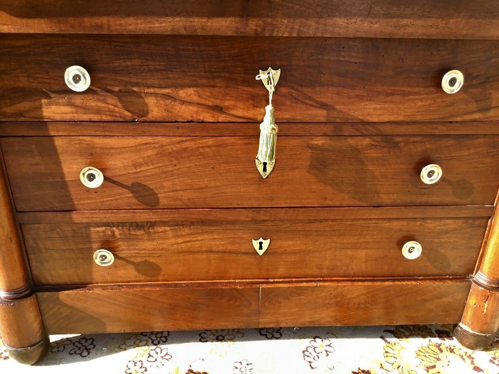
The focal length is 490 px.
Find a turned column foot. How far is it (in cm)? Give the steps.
Position in the image: (472, 338)
Edges: (454, 332), (491, 343)
Apparent size = √((491 - 454)² + (343 - 332)²) = 39 px
True size ≈ 9.7 cm
Distance = focal length × true size / apparent size = 490 × 9.7 / 39 = 121.9 cm
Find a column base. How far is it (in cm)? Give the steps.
Position in the image: (30, 352)
Edges: (10, 356), (48, 347)
Apparent size = √((48 - 10)² + (356 - 347)²) = 39 px
True size ≈ 9.3 cm
Distance = focal length × true size / apparent size = 490 × 9.3 / 39 = 116.8 cm
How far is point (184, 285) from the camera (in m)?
1.171
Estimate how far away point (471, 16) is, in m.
0.970
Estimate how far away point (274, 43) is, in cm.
98.5
